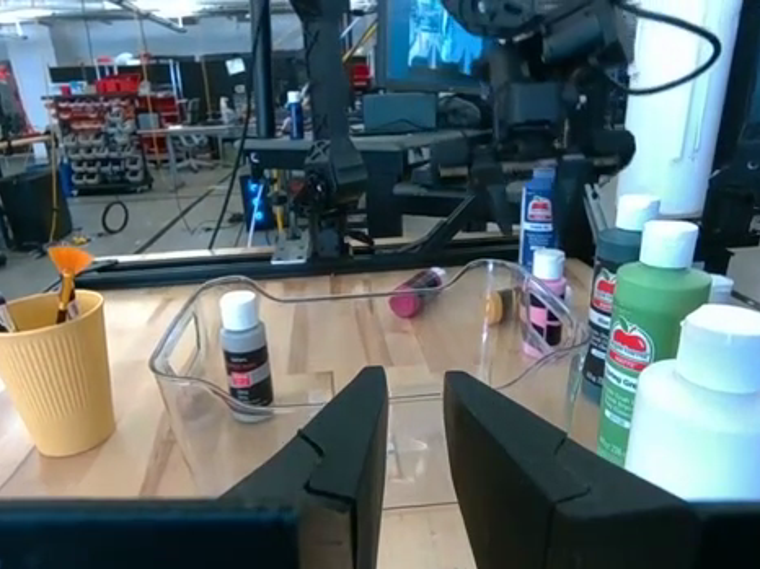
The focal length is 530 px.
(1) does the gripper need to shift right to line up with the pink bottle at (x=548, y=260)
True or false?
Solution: true
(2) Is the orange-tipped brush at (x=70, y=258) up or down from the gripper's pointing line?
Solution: down
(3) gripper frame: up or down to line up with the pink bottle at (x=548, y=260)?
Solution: down
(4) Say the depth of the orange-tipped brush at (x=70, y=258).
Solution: 367 mm
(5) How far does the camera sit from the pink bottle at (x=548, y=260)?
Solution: 497 mm
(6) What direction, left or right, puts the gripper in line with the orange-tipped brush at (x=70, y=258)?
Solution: left
